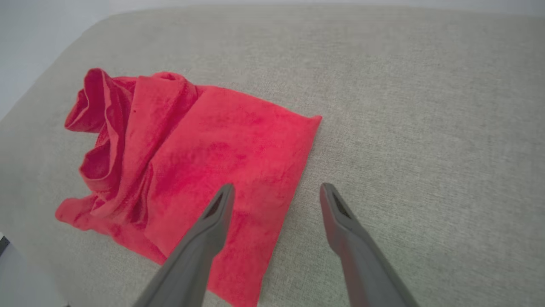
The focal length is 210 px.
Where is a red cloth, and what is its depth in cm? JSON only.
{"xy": [192, 137], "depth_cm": 15.5}
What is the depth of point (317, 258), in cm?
15.4
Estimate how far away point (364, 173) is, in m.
0.17
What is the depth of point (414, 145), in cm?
17.0
